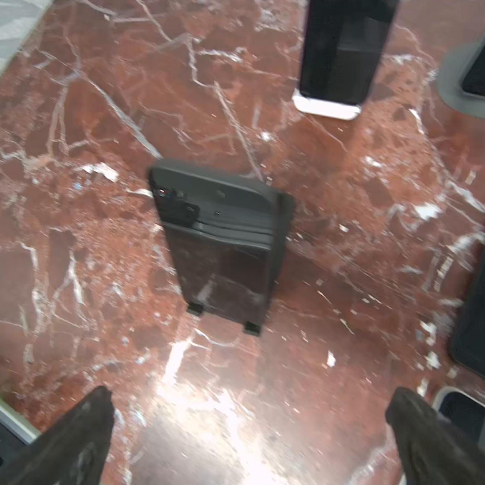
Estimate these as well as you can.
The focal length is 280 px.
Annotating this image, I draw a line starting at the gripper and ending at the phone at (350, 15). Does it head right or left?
right
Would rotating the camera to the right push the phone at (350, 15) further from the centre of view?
no
